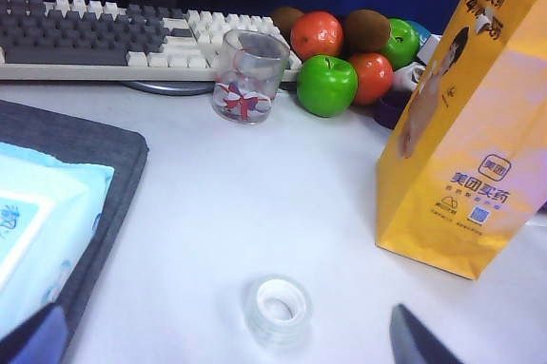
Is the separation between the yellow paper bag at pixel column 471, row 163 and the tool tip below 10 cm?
No
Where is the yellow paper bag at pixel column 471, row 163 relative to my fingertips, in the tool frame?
Right: 16.6 cm; down: 10.2 cm; forward: 22.2 cm
